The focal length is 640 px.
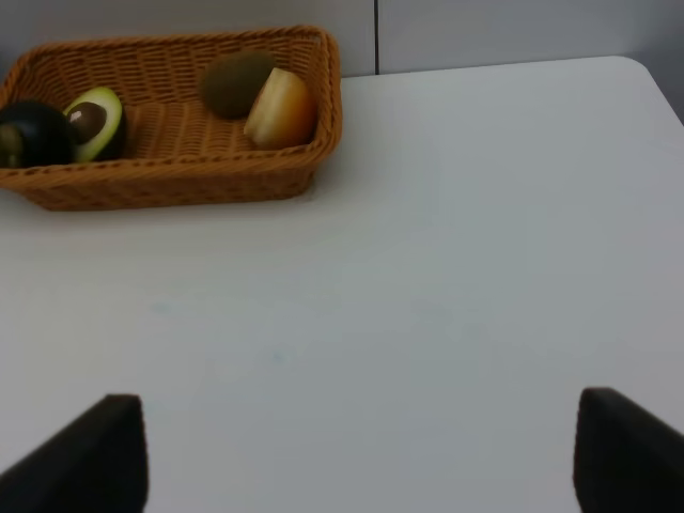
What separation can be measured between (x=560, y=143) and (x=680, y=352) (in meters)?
0.223

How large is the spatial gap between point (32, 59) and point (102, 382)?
34.0 centimetres

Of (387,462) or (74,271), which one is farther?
(74,271)

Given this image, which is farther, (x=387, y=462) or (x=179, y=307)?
(x=179, y=307)

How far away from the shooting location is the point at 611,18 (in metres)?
0.638

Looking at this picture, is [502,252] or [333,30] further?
[333,30]

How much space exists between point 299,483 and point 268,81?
34.1 centimetres

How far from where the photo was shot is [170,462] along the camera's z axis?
0.401 meters

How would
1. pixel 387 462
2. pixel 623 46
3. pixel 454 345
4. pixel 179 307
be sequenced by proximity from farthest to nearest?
pixel 623 46 > pixel 179 307 > pixel 454 345 > pixel 387 462

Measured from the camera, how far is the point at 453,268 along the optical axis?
0.489 meters

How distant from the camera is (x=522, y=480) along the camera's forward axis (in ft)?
1.247

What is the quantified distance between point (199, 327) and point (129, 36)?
32.9 centimetres

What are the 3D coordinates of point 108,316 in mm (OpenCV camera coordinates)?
(-170, 41, 479)

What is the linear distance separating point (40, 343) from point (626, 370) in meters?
0.405

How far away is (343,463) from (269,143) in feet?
0.934

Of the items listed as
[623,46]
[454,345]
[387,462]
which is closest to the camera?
[387,462]

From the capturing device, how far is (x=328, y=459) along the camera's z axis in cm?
39.6

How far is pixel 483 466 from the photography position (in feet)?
1.269

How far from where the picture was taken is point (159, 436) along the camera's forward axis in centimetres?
41.2

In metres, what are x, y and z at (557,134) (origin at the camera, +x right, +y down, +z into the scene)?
(0.198, -0.115, 0.588)

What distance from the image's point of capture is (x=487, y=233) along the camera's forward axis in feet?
1.678

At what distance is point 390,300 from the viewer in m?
0.473

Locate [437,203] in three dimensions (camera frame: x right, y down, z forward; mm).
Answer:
(82, -48, 538)
